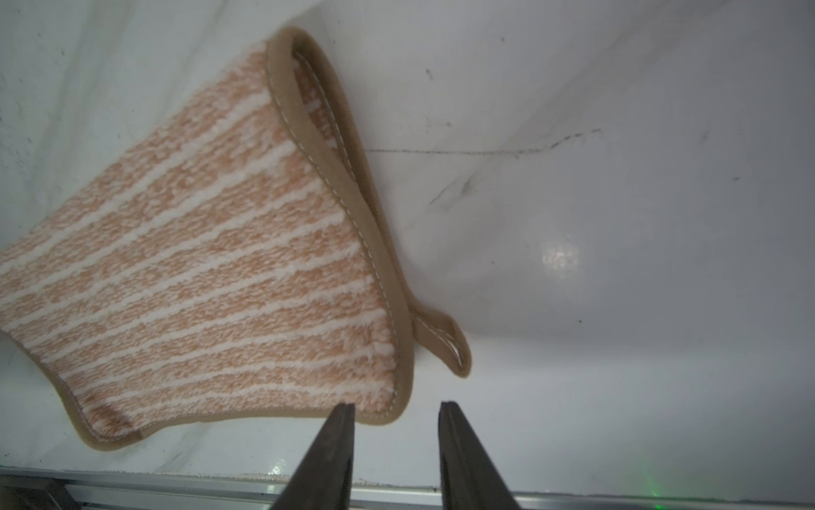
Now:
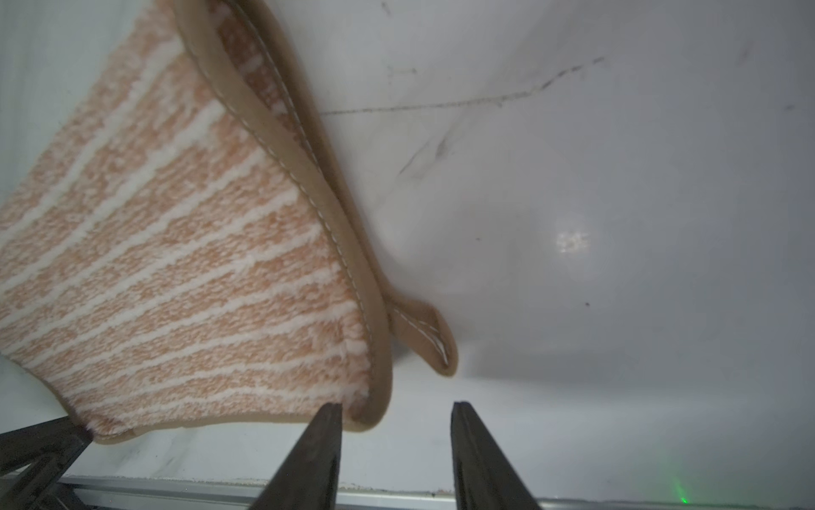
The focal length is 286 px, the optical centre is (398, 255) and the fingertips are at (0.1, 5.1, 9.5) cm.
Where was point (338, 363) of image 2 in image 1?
[364, 363]
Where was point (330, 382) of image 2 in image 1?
[356, 380]
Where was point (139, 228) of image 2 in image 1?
[192, 235]
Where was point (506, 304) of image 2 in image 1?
[513, 316]
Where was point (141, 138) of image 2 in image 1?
[216, 163]
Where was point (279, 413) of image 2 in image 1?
[302, 408]
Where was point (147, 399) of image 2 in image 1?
[169, 393]
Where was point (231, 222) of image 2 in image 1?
[279, 236]
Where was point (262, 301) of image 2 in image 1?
[299, 305]
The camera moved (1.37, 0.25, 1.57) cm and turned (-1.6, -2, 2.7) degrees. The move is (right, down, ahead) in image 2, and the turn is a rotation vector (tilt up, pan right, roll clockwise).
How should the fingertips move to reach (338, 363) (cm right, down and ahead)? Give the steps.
In image 1: (364, 363)
Lens distortion: small
Without the rotation = (364, 363) rotated by (1.6, 2, -2.7) degrees = (379, 355)
Disparity in x = 379 - 338 = 41 px
Pixels from centre = 379 - 398 = -19 px
Depth = (focal length * move right - pixels from centre * move ahead) / disparity = (286 * 1.37 - (-19) * 1.57) / 41 = (391.82 - (-29.83)) / 41 = 421.65 / 41 = 10.3 cm
Right of the camera ~ -2.2 cm
Down from the camera ~ 3.6 cm
Offset = (right, down, depth) - fingertips = (-2.2, 3.6, 10.3) - (0.1, 5.1, 9.5) = (-2.3, -1.5, 0.8) cm
Would the fingertips close on that exact spot? maybe
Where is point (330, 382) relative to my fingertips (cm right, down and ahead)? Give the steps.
In image 1: (356, 380)
Lens distortion: small
Without the rotation = (356, 380) rotated by (1.6, 2, -2.7) degrees = (372, 372)
Disparity in x = 372 - 330 = 42 px
Pixels from centre = 372 - 398 = -26 px
Depth = (focal length * move right - pixels from centre * move ahead) / disparity = (286 * 1.37 - (-26) * 1.57) / 42 = (391.82 - (-40.82)) / 42 = 432.64 / 42 = 10.3 cm
Right of the camera ~ -2.5 cm
Down from the camera ~ 4.3 cm
Offset = (right, down, depth) - fingertips = (-2.5, 4.3, 10.3) - (0.1, 5.1, 9.5) = (-2.6, -0.8, 0.8) cm
Would the fingertips close on that exact spot? maybe
